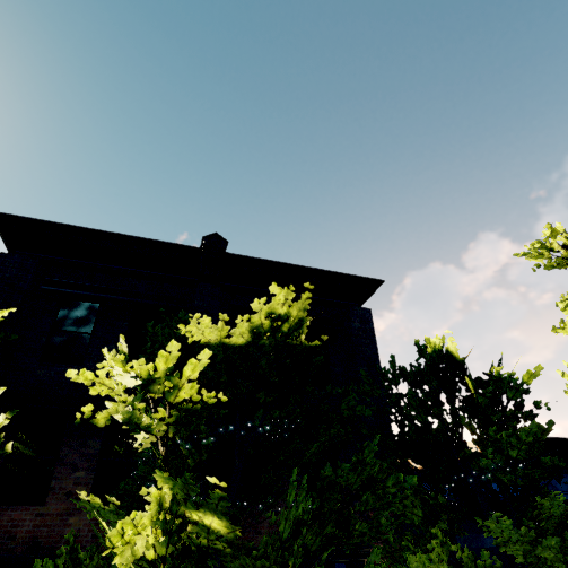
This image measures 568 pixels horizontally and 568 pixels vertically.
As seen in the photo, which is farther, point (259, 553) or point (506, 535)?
point (506, 535)

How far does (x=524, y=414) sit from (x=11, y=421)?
403 inches

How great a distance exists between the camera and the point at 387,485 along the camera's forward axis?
4.50m

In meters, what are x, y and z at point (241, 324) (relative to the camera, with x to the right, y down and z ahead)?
(-0.72, 0.70, 5.90)

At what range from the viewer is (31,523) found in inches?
269

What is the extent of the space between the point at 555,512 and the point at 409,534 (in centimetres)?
242

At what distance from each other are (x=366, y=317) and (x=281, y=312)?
6.56 m

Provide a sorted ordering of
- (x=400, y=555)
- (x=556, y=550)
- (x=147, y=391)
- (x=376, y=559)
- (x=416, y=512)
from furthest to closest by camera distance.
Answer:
1. (x=400, y=555)
2. (x=416, y=512)
3. (x=556, y=550)
4. (x=376, y=559)
5. (x=147, y=391)

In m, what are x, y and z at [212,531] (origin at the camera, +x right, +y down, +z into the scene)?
(-0.75, 2.62, 3.67)

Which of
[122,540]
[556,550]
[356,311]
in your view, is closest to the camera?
[122,540]

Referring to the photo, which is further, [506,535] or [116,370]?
[506,535]

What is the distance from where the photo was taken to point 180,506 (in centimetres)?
366

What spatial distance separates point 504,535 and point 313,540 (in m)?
3.46

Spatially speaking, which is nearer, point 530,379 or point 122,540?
point 122,540

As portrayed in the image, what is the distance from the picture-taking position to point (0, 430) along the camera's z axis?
7.44 metres

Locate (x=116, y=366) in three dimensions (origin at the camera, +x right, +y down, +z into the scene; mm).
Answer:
(-1877, 945, 3955)

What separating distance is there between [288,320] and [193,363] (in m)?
2.54

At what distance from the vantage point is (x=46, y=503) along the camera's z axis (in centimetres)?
708

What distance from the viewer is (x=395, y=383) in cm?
823

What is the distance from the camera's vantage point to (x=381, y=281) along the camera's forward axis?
1264 centimetres

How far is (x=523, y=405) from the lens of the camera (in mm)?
7571

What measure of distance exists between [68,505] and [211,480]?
5.98 metres

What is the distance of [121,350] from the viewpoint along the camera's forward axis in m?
4.99
